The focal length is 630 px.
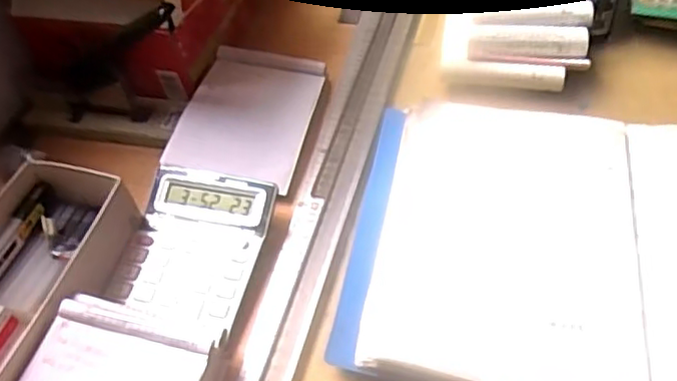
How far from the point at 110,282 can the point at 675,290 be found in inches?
20.25

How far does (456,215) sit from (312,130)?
21.7 centimetres

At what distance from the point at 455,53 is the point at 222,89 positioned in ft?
0.939

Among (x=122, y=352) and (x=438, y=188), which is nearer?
(x=122, y=352)

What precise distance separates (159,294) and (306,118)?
0.267 meters

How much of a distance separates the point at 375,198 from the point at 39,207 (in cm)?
34.8

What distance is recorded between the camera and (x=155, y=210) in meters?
0.655

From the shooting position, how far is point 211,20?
2.579 feet

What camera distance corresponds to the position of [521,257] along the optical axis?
1.924ft

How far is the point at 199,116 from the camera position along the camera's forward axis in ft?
2.392

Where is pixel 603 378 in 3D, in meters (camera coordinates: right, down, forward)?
(0.209, 0.148, 0.493)

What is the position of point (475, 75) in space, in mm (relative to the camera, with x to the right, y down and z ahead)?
(157, -131, 718)

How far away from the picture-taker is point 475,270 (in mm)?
580

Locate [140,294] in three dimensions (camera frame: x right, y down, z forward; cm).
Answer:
(-18.9, 9.9, 59.8)

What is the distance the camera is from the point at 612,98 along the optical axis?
74.7 cm

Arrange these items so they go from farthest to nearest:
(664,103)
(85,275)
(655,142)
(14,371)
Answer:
(664,103) → (655,142) → (85,275) → (14,371)

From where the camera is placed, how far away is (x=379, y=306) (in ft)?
1.788

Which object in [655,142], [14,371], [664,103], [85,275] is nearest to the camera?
[14,371]

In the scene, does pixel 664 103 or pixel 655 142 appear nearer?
pixel 655 142

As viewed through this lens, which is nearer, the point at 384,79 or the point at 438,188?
the point at 438,188

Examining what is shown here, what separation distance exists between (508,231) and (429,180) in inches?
3.77

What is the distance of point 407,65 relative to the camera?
0.818 meters

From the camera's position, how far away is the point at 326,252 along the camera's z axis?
24.73 inches
